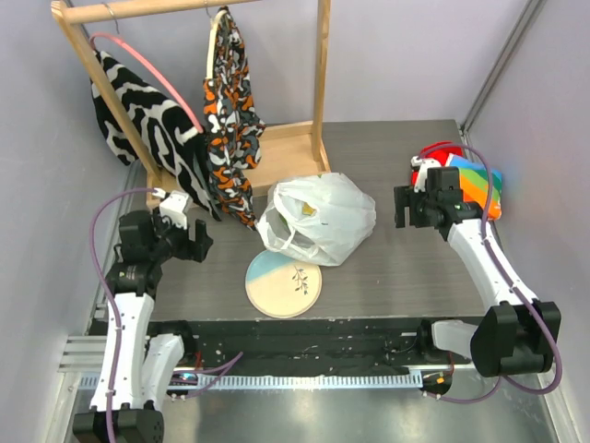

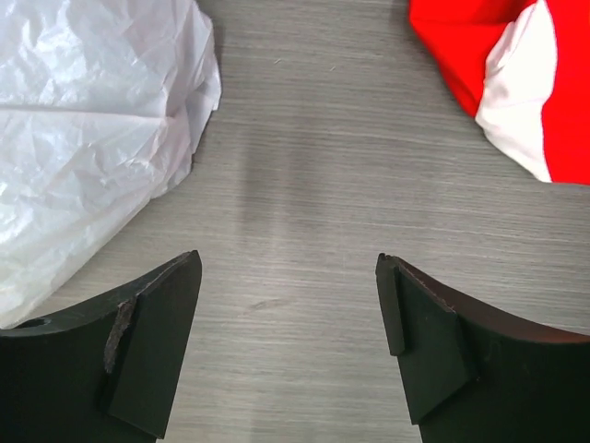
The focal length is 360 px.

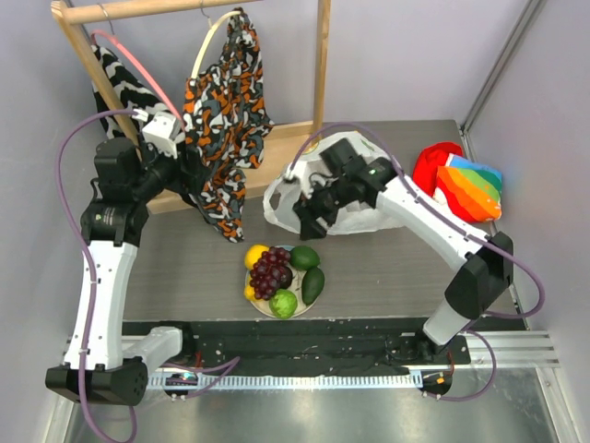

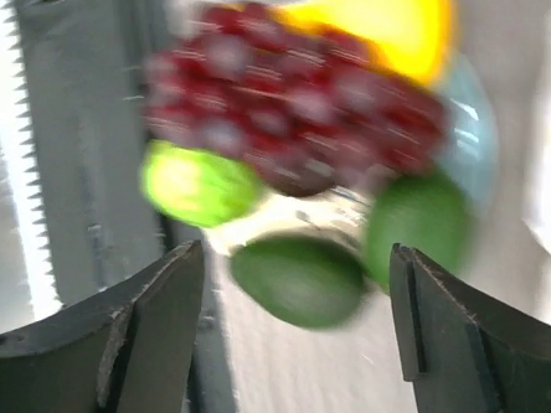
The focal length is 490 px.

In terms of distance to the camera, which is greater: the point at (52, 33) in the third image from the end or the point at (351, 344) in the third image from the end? the point at (351, 344) in the third image from the end
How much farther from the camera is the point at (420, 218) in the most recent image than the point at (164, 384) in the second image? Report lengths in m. 0.150 m
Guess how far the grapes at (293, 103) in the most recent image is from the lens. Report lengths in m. 0.221 m
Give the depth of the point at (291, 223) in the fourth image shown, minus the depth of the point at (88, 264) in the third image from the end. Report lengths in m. 0.066 m
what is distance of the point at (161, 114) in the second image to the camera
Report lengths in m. 0.199 m
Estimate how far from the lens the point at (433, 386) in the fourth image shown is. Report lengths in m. 0.108 m
